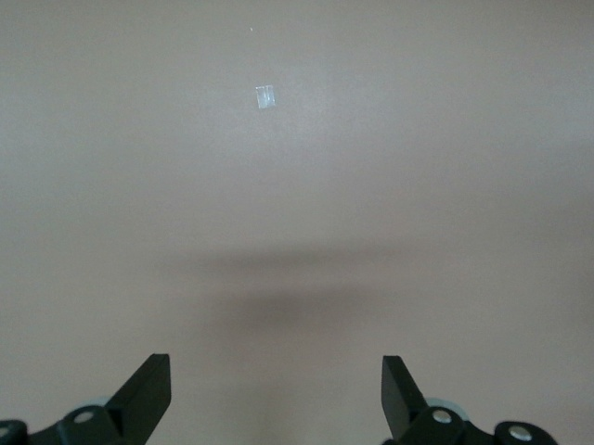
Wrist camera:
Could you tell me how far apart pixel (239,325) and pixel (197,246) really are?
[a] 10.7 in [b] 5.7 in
b
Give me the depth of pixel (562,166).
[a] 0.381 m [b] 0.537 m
b
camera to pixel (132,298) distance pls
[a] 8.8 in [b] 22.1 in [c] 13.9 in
b
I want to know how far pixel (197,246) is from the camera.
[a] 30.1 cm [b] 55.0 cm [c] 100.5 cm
b
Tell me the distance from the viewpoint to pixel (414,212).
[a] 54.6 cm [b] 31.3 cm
a
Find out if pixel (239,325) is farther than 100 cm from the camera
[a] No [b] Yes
a
